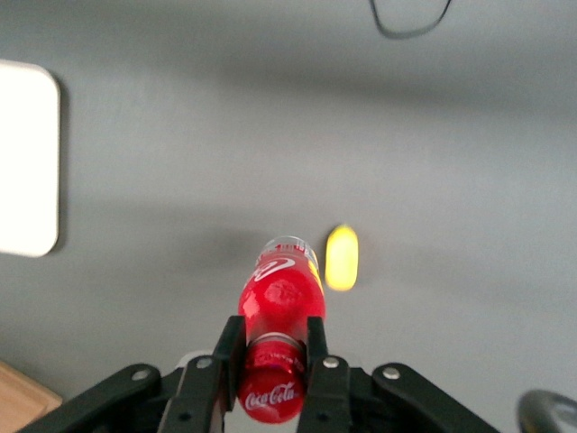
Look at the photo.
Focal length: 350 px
[request] I'm trying to tell which is farther from the camera, point (117, 274) or the coke bottle at (281, 292). Use a full sentence.
[reply] For point (117, 274) versus the coke bottle at (281, 292), the deeper object is point (117, 274).
[request] What's the distance from my viewpoint to point (499, 229)? Use a full sentence.
[reply] The picture puts point (499, 229) at a depth of 49.2 centimetres.
[request] What is the distance between point (153, 182) and the coke bottle at (281, 292), measured point to point? Use a full sentence.
[reply] Point (153, 182) and the coke bottle at (281, 292) are 38.0 centimetres apart.
[request] Kindly provide the distance between point (139, 65) and point (456, 218). Use a full sentence.
[reply] The distance from point (139, 65) to point (456, 218) is 48.6 centimetres.
[request] dist point (499, 229) to point (117, 274)? Use a full sentence.
[reply] Measured in 3D, the distance from point (499, 229) to point (117, 274) is 56.4 centimetres.
